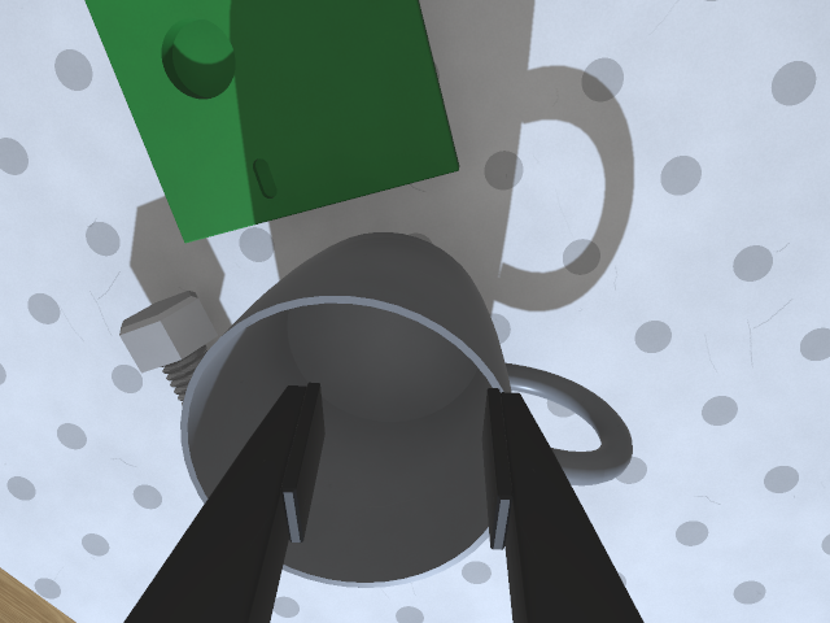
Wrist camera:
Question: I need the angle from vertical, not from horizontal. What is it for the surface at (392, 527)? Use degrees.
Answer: 2°

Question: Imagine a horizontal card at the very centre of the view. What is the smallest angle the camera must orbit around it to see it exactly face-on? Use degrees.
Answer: 22°

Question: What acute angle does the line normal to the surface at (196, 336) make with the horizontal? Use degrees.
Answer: 30°

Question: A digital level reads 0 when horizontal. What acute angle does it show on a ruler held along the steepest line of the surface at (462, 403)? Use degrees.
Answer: 82°

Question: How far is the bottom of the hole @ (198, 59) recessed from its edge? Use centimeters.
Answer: 0.8 cm

